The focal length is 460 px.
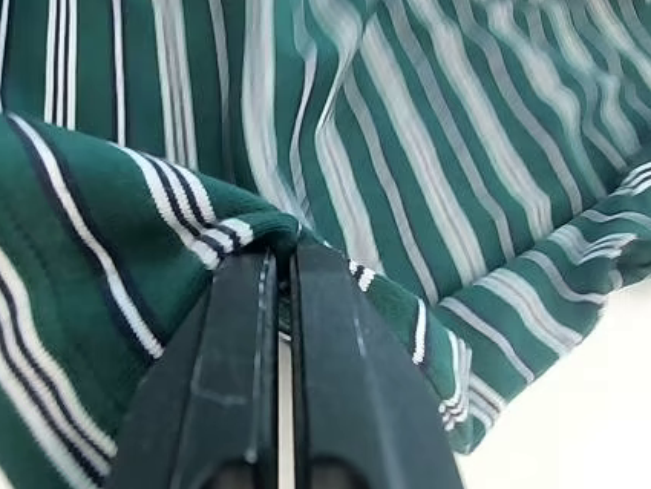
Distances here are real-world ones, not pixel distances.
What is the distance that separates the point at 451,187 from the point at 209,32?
0.11 metres

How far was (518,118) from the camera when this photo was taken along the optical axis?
0.696 ft

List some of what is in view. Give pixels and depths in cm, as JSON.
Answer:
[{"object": "fabric", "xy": [233, 204], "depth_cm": 9.2}]

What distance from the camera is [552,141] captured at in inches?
8.30

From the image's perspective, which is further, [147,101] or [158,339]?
[147,101]

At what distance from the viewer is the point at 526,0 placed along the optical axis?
9.74 inches

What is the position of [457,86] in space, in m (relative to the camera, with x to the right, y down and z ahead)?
(0.056, -0.069, 0.210)

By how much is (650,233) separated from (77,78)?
0.21 metres

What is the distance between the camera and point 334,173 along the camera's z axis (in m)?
0.17

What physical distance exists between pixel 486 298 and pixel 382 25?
126 mm

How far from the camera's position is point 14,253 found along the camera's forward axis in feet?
0.26

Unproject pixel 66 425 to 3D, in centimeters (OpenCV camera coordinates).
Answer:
(-4.7, 3.3, 7.9)

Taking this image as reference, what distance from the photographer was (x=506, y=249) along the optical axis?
0.18m

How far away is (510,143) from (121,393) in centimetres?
18.2

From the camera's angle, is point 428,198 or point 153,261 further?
point 428,198

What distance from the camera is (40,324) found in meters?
0.08

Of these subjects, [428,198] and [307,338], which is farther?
[428,198]

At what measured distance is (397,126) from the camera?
187 millimetres
